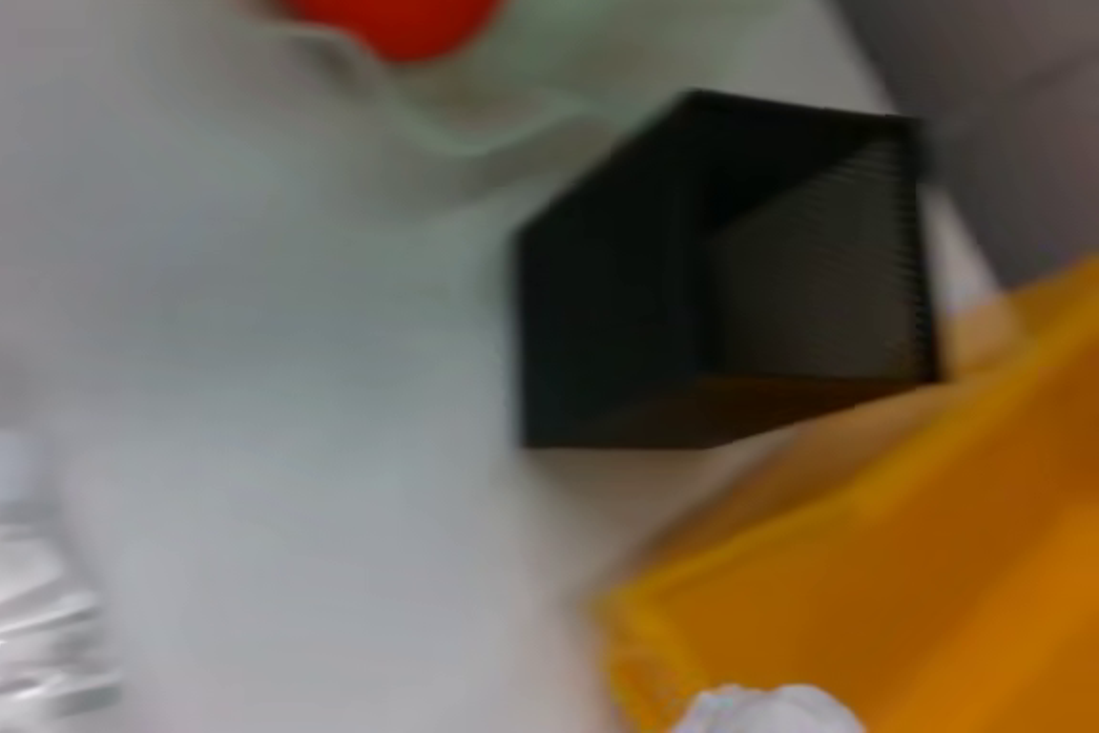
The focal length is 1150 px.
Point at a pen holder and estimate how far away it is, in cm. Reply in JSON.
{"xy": [716, 277], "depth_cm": 39.0}
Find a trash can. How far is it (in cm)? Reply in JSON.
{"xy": [945, 579], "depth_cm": 40.2}
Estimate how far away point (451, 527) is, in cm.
34.1
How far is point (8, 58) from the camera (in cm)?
33.3
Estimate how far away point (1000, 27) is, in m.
0.462
